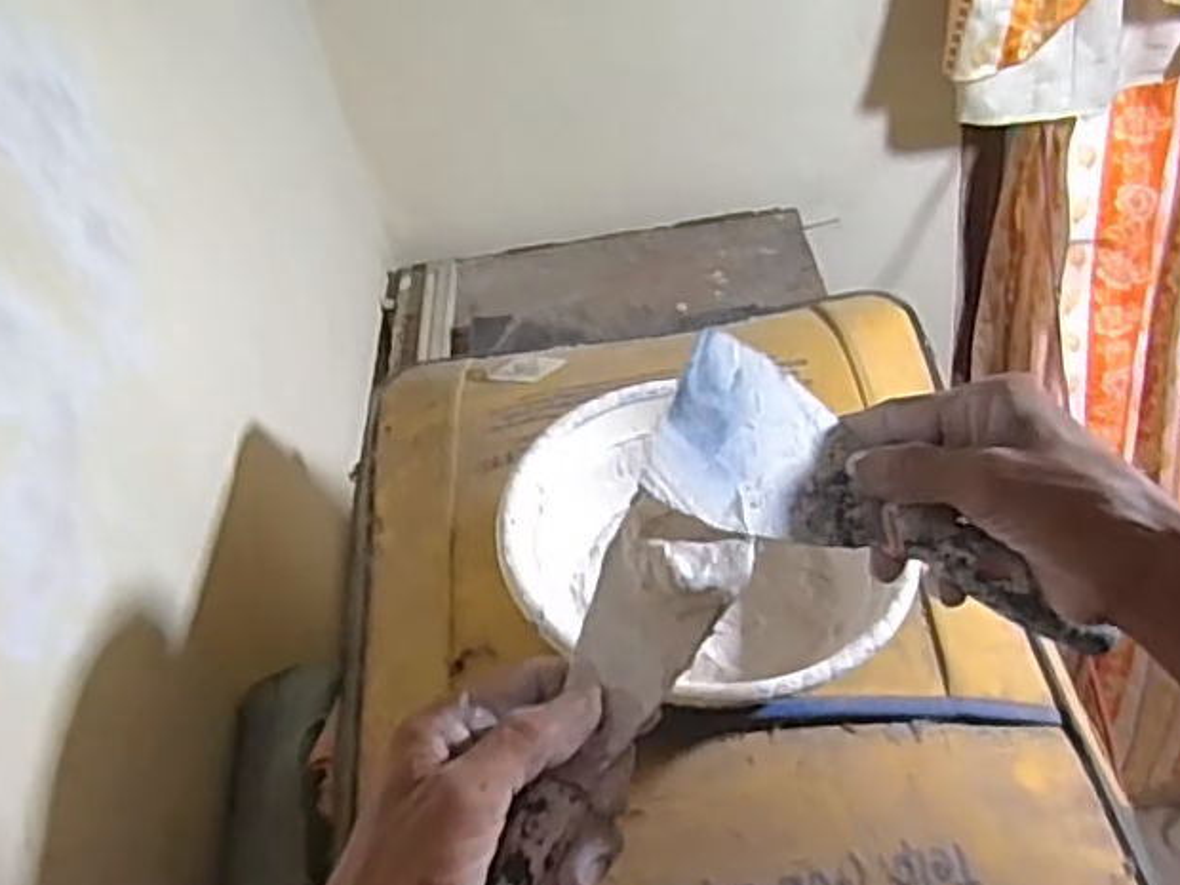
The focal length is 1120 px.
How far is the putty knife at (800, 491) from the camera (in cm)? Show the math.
Edges: (666, 412), (1117, 636)
Real size across the line of sight: about 19.5 cm
Apparent size = sqrt((1117 - 666)^2 + (636 - 412)^2) = 504 px
Depth = focal length * real size / apparent size = 1120 * 19.5 / 504 = 43.3 cm
